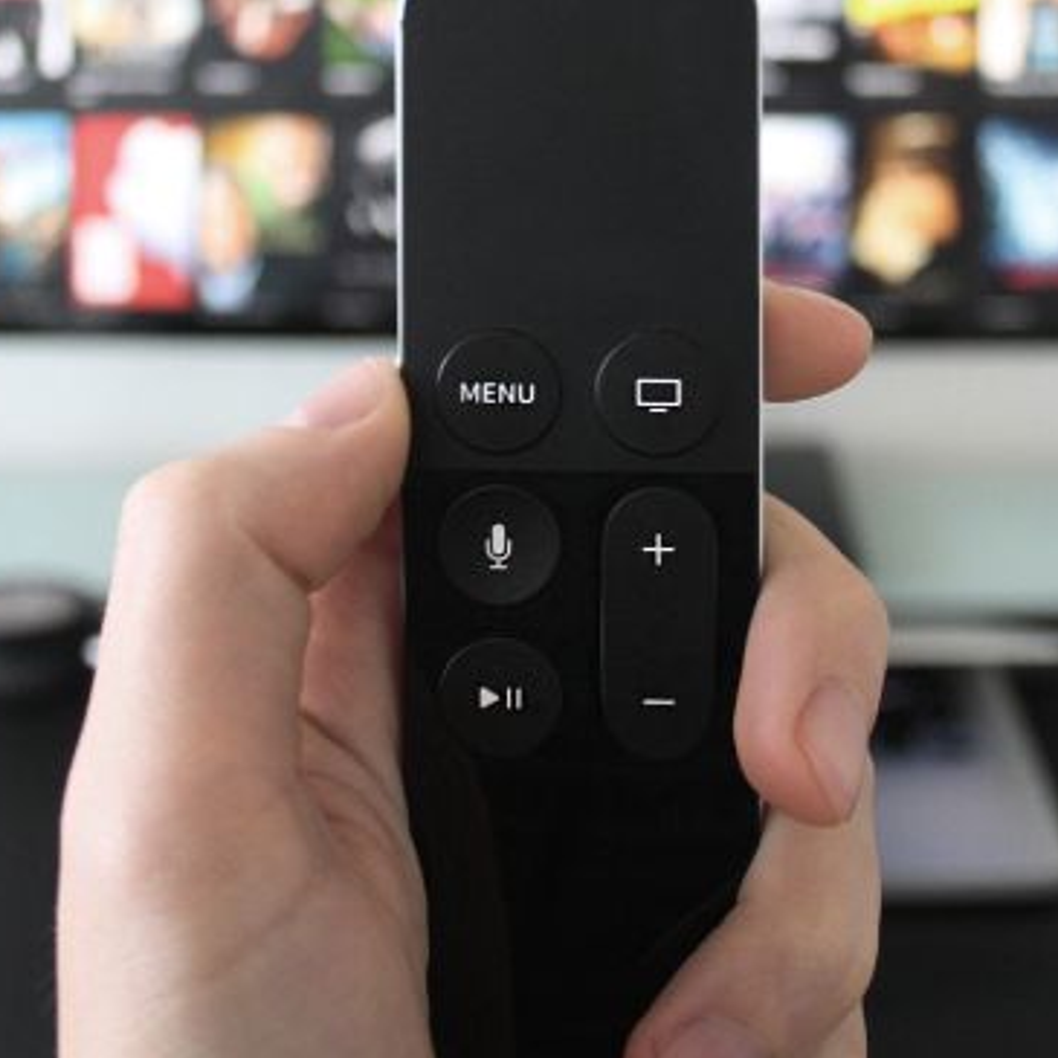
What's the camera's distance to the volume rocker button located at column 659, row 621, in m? 0.285
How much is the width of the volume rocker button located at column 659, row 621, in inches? 0.4
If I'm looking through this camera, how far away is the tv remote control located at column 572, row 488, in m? 0.287
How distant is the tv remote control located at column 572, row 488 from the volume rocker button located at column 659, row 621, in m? 0.016
